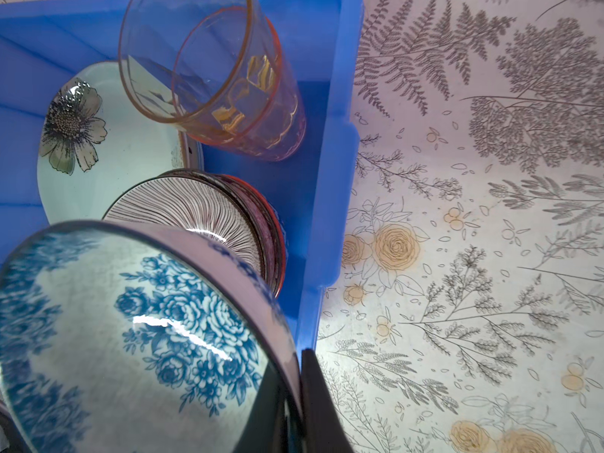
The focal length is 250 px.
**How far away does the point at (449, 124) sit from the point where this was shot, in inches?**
9 in

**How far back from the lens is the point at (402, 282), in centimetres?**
23 cm

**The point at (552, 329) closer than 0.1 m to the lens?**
no

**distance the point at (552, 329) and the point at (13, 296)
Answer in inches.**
13 in

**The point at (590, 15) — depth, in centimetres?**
19 cm

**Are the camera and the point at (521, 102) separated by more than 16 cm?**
yes

